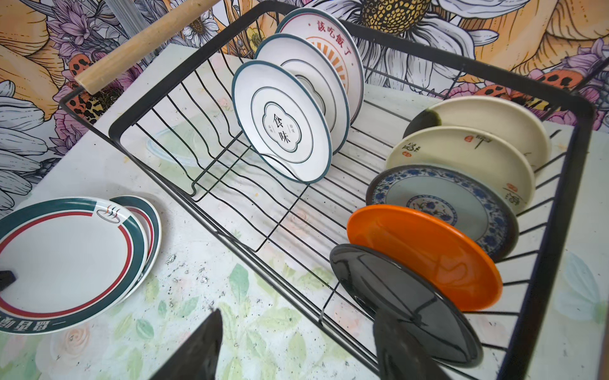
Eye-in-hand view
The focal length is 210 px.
Counting pixel columns from the left edge, does the matching plate at 150,223 come after the middle column?
no
If the matching plate at 150,223 is the target, which direction of camera turn would correct the aim, left or right?
left
